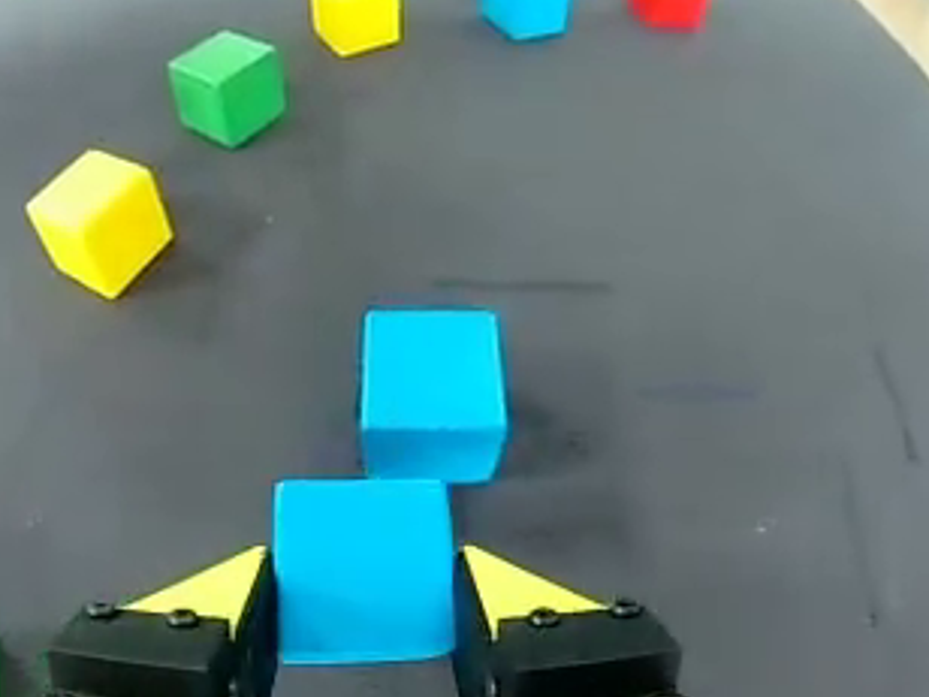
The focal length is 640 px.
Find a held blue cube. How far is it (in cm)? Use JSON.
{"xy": [360, 553], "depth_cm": 9.8}
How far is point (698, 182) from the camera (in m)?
0.213
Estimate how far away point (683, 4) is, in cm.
27.5
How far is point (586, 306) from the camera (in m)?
0.181
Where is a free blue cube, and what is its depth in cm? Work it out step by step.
Position in the image: (435, 390)
Opposite edges: (360, 396), (505, 396)
Size in pixels = 505 - 360 = 145 px
Physical size ~ 3.0 cm
Depth = focal length * physical size / size in pixels = 640 * 3.0 / 145 = 13.2 cm
